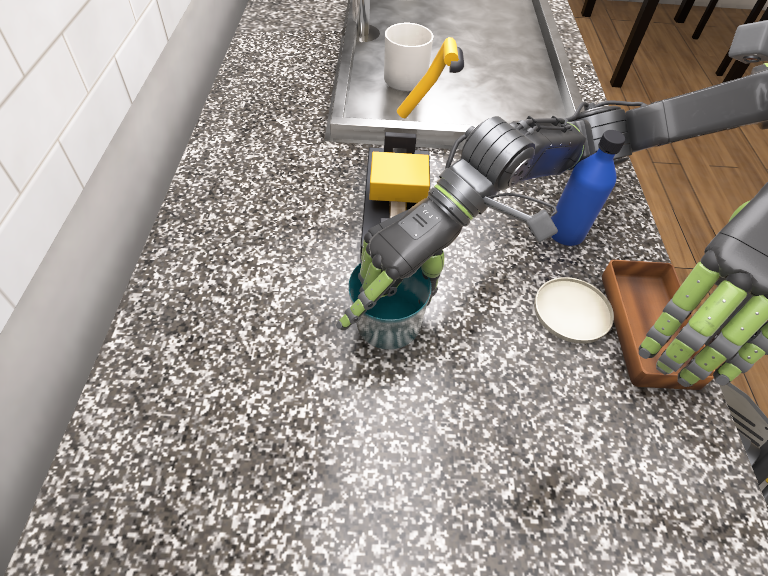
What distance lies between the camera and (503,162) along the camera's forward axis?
0.56 m

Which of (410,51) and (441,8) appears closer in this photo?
(410,51)

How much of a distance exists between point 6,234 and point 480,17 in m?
1.07

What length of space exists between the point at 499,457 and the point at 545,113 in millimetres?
689

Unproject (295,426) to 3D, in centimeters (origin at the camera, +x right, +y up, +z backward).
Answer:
(-10.0, -15.7, -59.7)

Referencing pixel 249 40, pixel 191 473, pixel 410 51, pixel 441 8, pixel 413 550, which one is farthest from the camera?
pixel 441 8

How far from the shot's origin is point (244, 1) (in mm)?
1767

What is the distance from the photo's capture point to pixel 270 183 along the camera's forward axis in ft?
2.77

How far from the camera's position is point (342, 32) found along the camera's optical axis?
1153 millimetres

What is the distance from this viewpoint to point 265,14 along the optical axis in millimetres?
1189

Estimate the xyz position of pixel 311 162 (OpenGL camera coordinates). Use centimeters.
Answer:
(-12.1, 21.0, -88.1)

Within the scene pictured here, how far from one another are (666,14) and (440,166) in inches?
130.03

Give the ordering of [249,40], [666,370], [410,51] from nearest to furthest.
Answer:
1. [666,370]
2. [410,51]
3. [249,40]

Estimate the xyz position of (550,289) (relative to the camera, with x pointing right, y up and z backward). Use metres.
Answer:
(0.232, -0.002, -0.733)

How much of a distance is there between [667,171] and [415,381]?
219.0 cm

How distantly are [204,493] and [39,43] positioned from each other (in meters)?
0.59

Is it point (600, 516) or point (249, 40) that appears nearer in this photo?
point (600, 516)

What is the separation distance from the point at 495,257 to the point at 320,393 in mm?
327

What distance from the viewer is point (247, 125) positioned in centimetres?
93.5

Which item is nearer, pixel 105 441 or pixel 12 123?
pixel 105 441

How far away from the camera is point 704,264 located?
1.222 feet

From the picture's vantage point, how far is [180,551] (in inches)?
20.23

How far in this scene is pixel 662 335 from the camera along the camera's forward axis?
406mm
